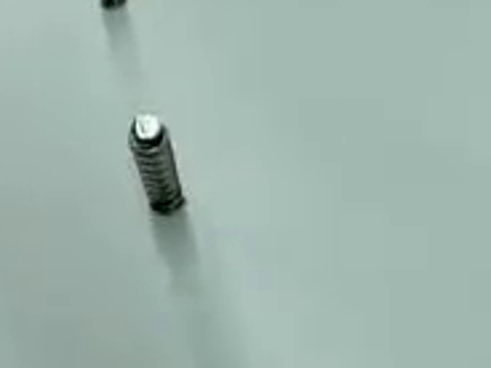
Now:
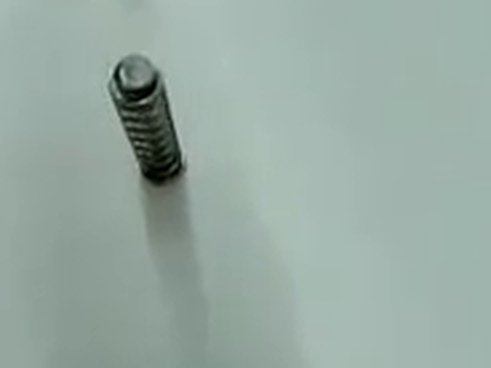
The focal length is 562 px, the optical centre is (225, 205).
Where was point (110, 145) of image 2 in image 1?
[121, 186]
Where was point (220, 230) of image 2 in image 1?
[216, 248]
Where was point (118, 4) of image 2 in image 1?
[114, 68]
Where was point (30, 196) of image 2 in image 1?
[58, 231]
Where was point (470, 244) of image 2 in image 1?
[420, 242]
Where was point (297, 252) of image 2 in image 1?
[280, 260]
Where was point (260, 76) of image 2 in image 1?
[238, 122]
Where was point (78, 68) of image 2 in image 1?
[87, 124]
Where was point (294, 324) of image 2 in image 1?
[283, 316]
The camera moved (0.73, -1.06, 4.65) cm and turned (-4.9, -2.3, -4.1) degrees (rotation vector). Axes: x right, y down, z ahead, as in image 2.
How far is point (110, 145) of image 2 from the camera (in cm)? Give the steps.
Match in image 1: (121, 186)
Lens distortion: small
With the camera's turn undone = (121, 186) rotated by (4.9, 2.3, 4.1) degrees = (147, 131)
Disparity in x = 147 - 110 = 37 px
Pixels from centre = 147 - 225 = -78 px
Depth = (focal length · move right - pixels from centre · move ahead) / disparity = (562 · 0.73 - (-78) · 4.65) / 37 = (410.26 - (-362.7)) / 37 = 772.96 / 37 = 20.9 cm
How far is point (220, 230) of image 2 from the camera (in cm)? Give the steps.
Match in image 1: (216, 248)
Lens distortion: small
With the camera's turn undone = (216, 248) rotated by (4.9, 2.3, 4.1) degrees = (237, 200)
Disparity in y = 200 - 230 = -30 px
Pixels from centre = 200 - 205 = -5 px
Depth = (focal length · move down - pixels from centre · move ahead) / disparity = (562 · (-1.06) - (-5) · 4.65) / (-30) = (-595.72 - (-23.25)) / (-30) = -572.47 / (-30) = 19.1 cm
